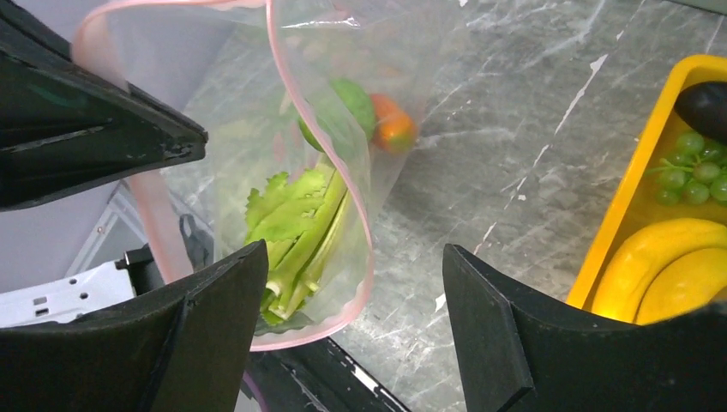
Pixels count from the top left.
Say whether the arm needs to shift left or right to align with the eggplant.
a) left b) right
b) right
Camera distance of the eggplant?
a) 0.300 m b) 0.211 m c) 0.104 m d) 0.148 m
a) 0.300 m
